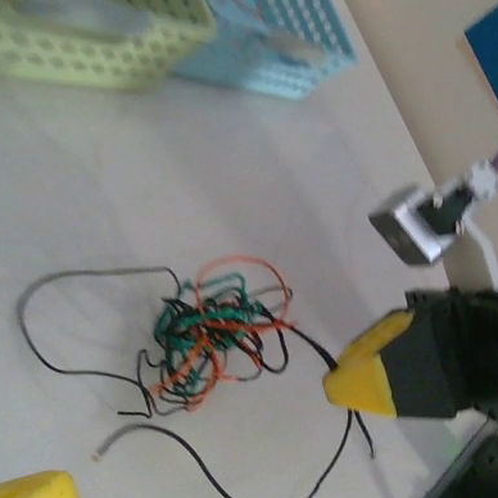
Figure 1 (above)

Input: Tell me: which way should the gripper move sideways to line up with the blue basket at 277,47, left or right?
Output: left
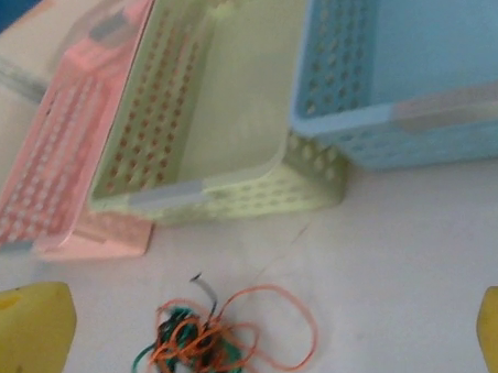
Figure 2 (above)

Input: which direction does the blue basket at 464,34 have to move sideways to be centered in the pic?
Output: left
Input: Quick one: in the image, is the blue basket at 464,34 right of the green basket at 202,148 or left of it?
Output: right
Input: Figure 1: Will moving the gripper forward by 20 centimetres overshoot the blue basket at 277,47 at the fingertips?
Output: No.
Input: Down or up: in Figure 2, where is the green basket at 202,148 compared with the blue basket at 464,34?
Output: down
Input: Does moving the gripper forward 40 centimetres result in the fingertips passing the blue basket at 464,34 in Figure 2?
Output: Yes.
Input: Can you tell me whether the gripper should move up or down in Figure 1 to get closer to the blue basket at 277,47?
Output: up
